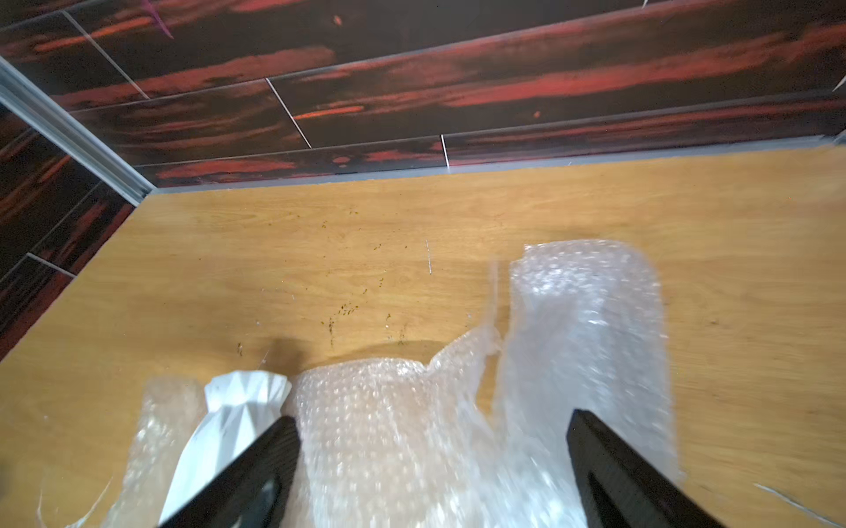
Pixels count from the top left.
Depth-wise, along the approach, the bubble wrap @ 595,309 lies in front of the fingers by 3.5 in.
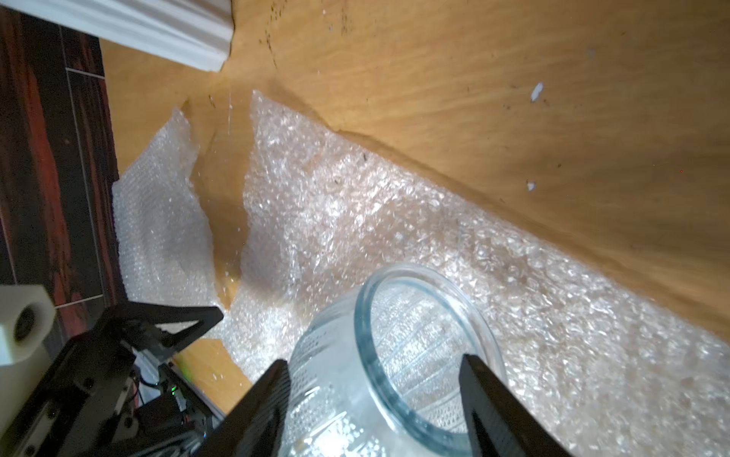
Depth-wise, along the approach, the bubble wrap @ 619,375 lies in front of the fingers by 0.8 in.
